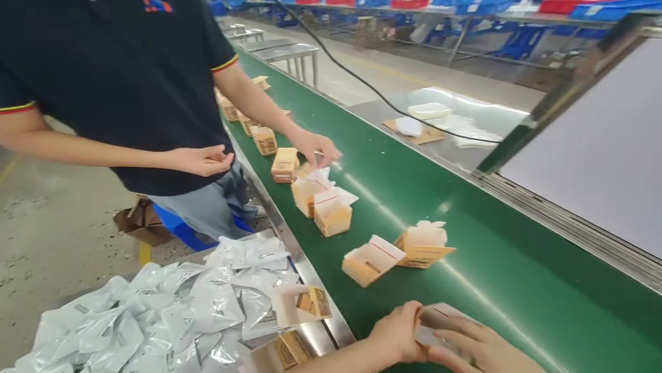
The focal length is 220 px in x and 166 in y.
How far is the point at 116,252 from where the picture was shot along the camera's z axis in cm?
136.5

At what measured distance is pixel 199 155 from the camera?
1.431ft

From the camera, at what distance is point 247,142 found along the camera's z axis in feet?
3.345

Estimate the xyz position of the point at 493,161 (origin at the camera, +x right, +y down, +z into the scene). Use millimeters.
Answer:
(487, -98, 744)

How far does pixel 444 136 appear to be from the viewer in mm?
995

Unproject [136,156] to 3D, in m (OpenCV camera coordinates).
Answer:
(-0.392, -0.081, 0.401)

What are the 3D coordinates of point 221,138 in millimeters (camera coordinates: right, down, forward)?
(-273, -161, 532)

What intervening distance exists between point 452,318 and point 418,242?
0.573 ft

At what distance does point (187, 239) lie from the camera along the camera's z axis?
98.8 cm

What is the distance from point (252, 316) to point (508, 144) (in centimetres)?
87.9

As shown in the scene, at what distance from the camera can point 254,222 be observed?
1516 millimetres

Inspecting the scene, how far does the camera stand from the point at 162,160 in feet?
1.357

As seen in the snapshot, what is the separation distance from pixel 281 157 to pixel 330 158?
0.316m

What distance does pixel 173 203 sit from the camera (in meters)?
0.615

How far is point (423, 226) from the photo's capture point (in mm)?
462
